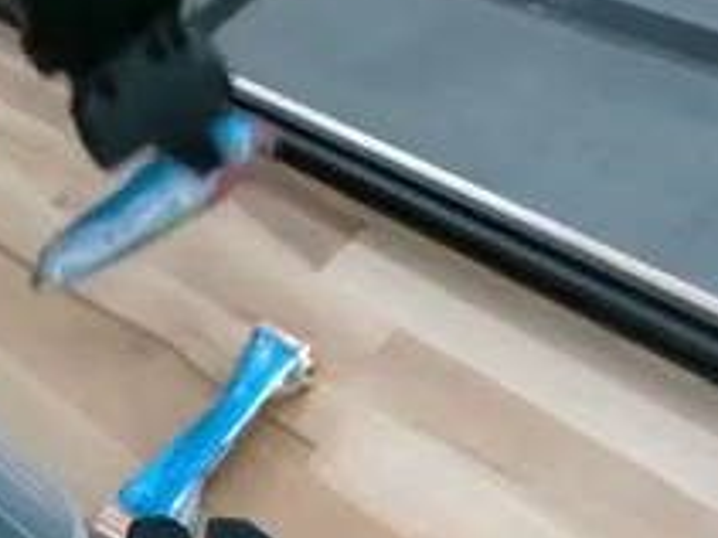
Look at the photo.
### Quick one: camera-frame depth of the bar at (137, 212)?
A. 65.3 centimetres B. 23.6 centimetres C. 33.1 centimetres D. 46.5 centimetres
D.

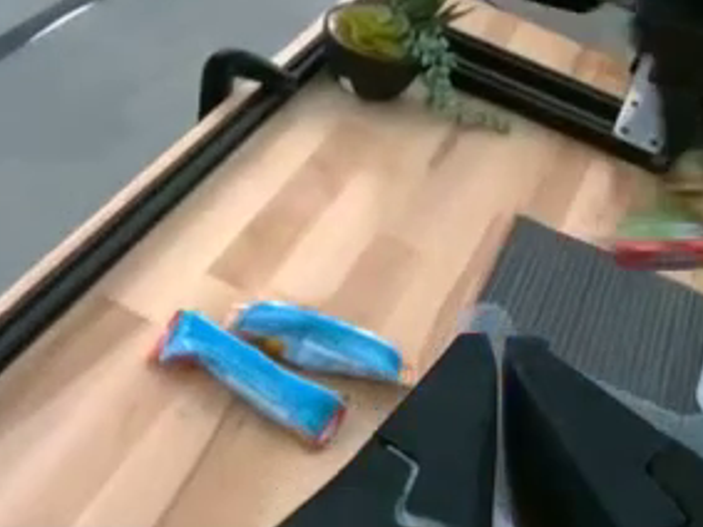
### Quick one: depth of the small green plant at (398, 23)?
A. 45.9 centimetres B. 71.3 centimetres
B.

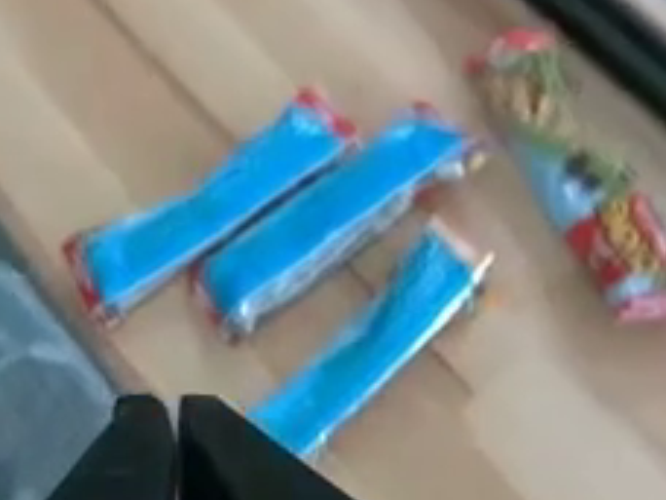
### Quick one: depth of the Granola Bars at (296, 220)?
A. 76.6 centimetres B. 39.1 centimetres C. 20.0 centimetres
B.

